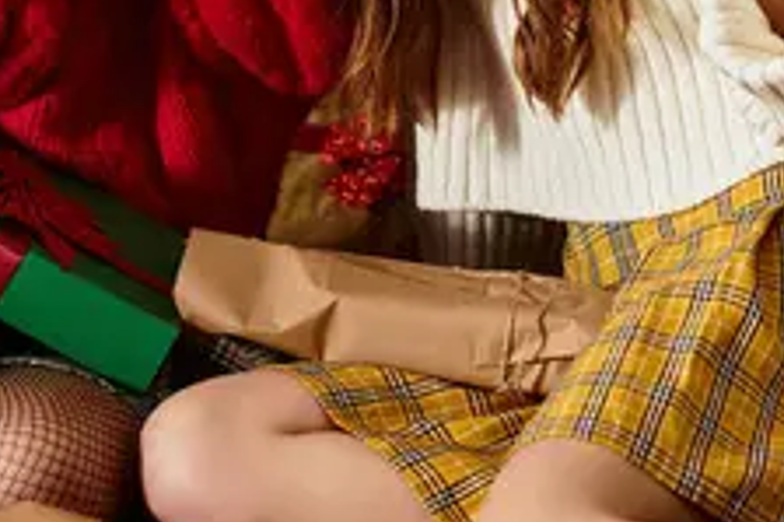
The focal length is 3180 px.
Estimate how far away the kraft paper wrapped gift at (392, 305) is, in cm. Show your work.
Edge pixels: (174, 283), (594, 338)
Physical size ~ 32.5 cm
Size in the image = sqrt((594 - 174)**2 + (338 - 283)**2) = 424 px
Depth = focal length * physical size / size in the image = 3180 * 32.5 / 424 = 243.8 cm
